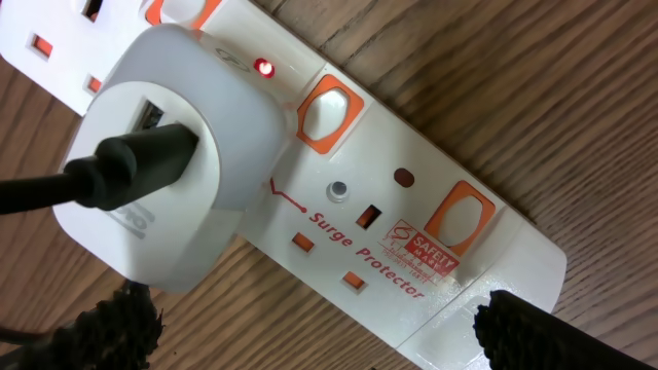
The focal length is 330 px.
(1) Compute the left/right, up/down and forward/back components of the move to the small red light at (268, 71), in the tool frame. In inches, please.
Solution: The gripper should go 0.7 in to the left, 2.4 in up and 1.3 in forward.
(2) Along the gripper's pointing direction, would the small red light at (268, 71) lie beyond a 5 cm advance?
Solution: No.
